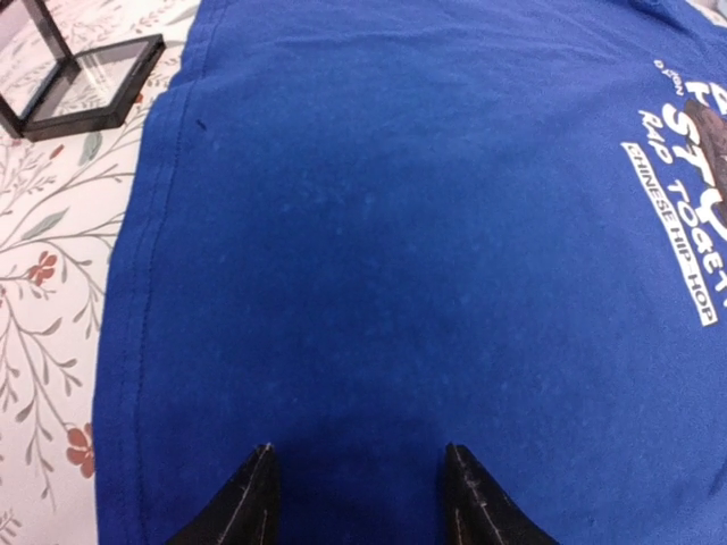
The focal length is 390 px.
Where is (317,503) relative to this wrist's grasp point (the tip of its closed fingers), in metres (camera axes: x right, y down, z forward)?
(-0.012, 0.012, -0.002)

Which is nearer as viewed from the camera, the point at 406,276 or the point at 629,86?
the point at 406,276

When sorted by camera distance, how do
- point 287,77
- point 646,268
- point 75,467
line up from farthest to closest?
point 287,77 → point 646,268 → point 75,467

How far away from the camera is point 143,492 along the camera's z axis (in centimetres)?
8.9

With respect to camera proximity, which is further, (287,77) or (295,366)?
(287,77)

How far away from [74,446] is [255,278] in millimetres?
86

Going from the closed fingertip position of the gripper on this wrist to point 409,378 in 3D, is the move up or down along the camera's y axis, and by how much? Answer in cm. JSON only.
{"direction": "up", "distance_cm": 2.0}

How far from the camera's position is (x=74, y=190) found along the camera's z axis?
0.449 feet

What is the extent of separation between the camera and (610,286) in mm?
119

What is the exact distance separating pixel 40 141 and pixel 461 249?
0.217 meters

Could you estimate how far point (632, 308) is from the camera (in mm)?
115

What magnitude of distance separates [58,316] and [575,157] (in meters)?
0.216

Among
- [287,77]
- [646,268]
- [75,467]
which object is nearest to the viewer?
[75,467]

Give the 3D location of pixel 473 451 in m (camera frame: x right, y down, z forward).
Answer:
(0.032, 0.051, 0.097)

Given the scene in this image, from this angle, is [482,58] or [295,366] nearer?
[295,366]

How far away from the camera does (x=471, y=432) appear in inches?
3.90

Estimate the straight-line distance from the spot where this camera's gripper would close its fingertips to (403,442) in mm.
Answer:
13

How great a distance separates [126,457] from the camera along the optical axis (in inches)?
3.66

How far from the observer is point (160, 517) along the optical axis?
86mm

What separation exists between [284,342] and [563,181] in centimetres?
12.1

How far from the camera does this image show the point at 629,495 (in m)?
0.088

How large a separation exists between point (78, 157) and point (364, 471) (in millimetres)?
179

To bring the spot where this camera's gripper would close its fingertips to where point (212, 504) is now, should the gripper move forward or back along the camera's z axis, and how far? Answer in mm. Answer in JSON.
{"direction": "back", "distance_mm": 31}

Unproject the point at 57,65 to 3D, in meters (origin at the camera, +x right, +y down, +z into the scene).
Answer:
(-0.188, -0.125, 0.166)

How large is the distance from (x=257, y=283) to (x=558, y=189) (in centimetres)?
11.6

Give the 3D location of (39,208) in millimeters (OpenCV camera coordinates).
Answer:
(-146, -27, 133)

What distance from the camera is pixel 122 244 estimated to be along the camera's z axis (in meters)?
0.124
